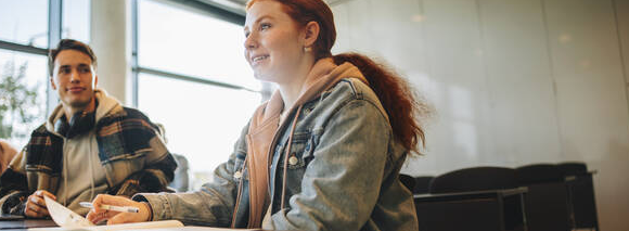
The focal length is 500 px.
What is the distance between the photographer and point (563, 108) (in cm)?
626

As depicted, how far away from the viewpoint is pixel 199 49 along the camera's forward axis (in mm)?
7047

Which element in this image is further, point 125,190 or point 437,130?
point 437,130

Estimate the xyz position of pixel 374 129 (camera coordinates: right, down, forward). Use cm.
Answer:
(12, 3, 105)

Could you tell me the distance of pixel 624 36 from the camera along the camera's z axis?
236 inches

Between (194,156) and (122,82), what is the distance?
73.9 inches

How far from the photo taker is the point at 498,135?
667 centimetres

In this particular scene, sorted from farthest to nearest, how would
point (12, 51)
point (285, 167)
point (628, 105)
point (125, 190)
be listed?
point (628, 105) > point (12, 51) > point (125, 190) > point (285, 167)

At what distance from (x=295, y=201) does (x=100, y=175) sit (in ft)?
4.63

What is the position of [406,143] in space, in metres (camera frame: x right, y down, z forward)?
(0.21, 0.06, 1.17)

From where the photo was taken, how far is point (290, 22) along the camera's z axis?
1.34 m

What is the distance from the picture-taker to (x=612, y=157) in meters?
5.98

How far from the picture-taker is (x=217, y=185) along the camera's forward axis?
1455mm

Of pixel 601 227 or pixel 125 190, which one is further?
pixel 601 227

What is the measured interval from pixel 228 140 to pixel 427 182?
3951mm

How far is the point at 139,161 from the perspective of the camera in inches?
84.8

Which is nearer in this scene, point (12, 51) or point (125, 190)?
point (125, 190)

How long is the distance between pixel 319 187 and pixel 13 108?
501 centimetres

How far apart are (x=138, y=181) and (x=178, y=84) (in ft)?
15.5

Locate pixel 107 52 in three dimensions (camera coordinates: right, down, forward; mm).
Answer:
(-2128, -648, 5126)

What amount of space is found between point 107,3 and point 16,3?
0.91m

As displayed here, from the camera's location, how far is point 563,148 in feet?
20.5

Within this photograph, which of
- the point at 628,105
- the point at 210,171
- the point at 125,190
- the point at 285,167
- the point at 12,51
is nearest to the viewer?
the point at 285,167
